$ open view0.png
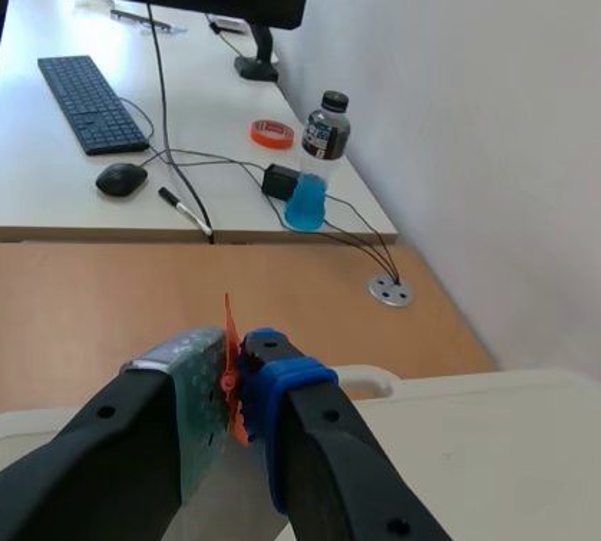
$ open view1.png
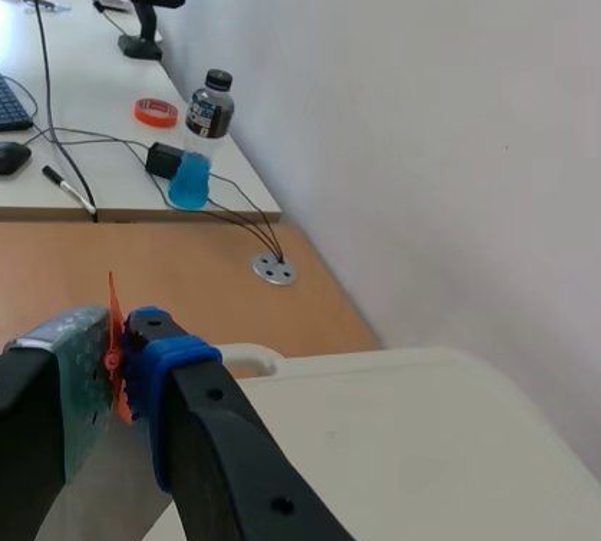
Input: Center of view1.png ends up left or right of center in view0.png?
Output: right
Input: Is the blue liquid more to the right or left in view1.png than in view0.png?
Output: left
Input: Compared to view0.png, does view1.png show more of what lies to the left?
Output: no
